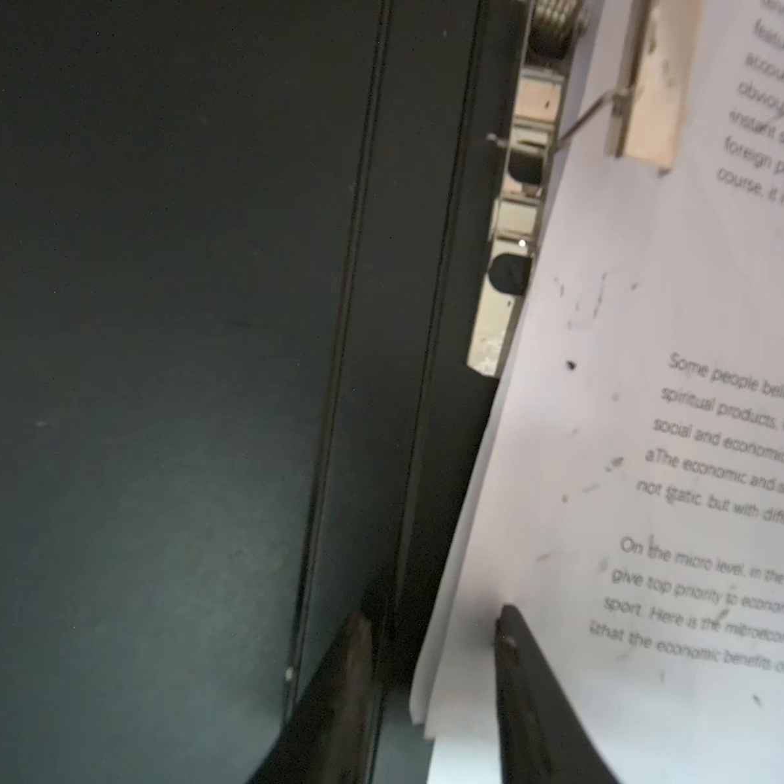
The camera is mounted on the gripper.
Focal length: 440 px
From the tips of the fingers, how far is it to the files at pixel (781,407), in metres? About 0.094 m
